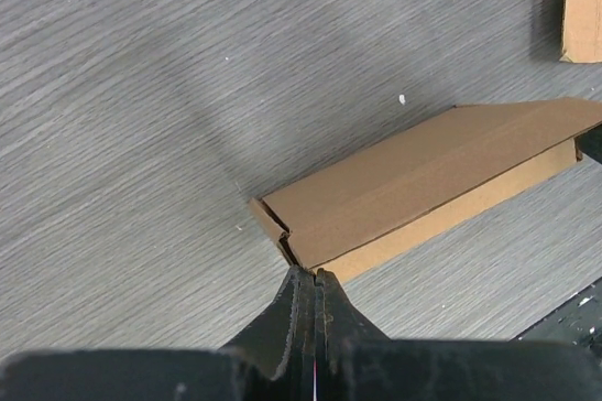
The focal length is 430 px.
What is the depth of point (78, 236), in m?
0.21
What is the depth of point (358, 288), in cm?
26.2
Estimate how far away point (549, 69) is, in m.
0.26
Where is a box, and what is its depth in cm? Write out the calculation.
Position in the image: (358, 213)
Endpoints: (280, 248), (599, 103)
Apparent size = sqrt((599 - 280)**2 + (248 - 103)**2) = 350 px
Real size ~ 13.4 cm
Depth = focal length * real size / apparent size = 430 * 13.4 / 350 = 16.5 cm
